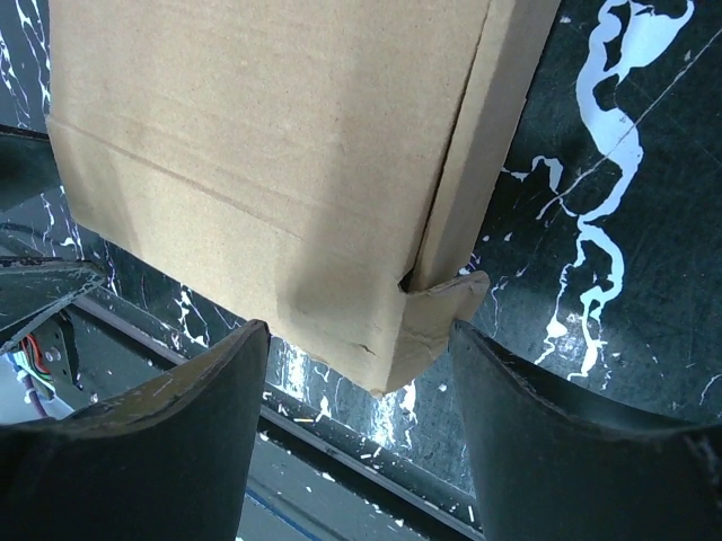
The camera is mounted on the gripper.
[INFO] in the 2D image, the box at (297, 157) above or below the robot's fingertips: Above.
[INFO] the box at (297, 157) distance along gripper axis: 2.6 centimeters.
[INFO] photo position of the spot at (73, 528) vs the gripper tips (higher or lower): Lower.
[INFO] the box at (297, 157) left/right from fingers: 1.8 centimeters to the left.
